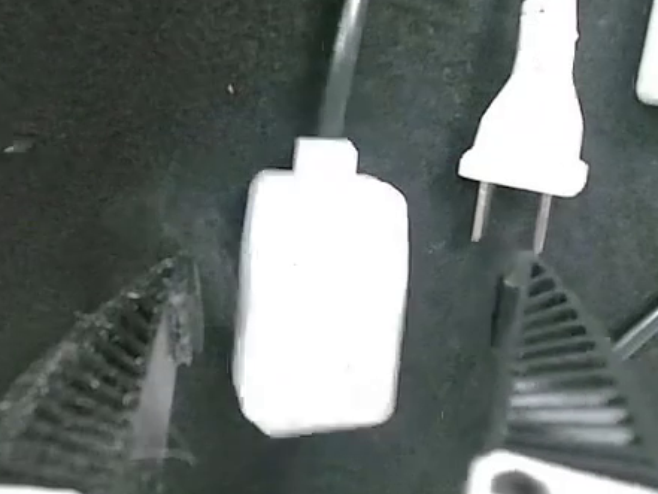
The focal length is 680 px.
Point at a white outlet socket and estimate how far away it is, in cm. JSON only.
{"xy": [323, 300], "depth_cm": 12.2}
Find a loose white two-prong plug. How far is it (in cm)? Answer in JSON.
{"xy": [528, 127], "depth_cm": 13.6}
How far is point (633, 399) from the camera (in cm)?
9.1
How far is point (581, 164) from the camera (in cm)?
14.0
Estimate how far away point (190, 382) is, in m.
0.147
